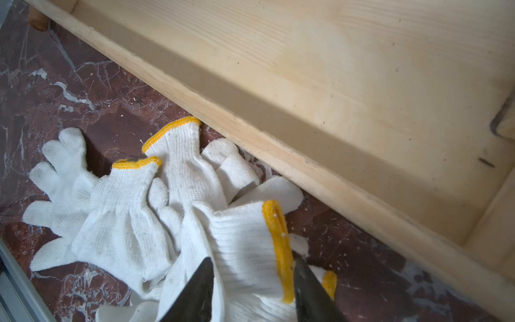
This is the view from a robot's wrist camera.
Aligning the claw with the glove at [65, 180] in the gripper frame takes 0.24 m left and 0.03 m down.
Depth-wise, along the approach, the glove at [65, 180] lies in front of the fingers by 0.13 m.
